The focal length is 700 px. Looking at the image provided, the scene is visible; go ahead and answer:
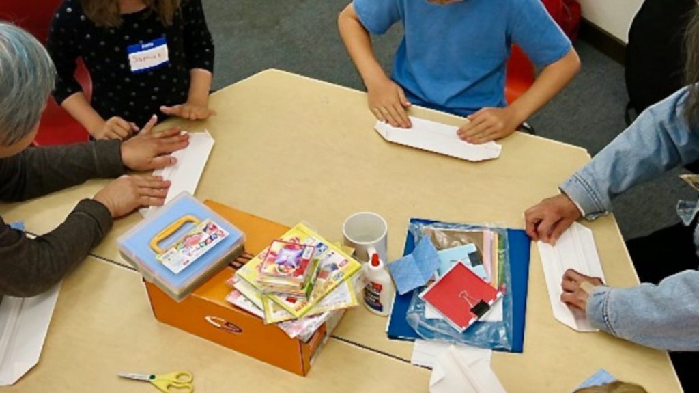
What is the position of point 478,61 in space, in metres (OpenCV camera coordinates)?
(0.31, -0.32, 1.67)

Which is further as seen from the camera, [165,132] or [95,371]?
[165,132]

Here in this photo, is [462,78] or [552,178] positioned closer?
[552,178]

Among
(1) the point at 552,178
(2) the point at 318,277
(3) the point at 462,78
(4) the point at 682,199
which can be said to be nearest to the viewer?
(2) the point at 318,277

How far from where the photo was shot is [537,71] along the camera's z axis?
183 centimetres

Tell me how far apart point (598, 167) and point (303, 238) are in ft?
1.97

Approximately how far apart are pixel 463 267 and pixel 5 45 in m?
0.82

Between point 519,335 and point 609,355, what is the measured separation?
0.14m

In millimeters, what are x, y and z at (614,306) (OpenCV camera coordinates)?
(419, 174, 1106)

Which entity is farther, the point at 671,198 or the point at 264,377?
the point at 671,198

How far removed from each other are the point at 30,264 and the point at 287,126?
0.59 metres

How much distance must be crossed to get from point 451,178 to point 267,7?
203cm

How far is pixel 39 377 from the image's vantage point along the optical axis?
3.60 ft

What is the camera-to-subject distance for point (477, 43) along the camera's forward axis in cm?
163

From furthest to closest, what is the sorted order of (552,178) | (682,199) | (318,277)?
1. (682,199)
2. (552,178)
3. (318,277)

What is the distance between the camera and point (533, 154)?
144cm

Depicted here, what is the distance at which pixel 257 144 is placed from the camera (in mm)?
1464

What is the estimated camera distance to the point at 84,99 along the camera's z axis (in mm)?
1651

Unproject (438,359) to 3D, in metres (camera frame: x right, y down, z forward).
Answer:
(0.14, 0.25, 1.08)

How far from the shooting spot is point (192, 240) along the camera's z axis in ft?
3.68

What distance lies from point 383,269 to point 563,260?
0.35 m

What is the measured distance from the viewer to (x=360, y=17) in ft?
5.67

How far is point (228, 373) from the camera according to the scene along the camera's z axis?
109 centimetres
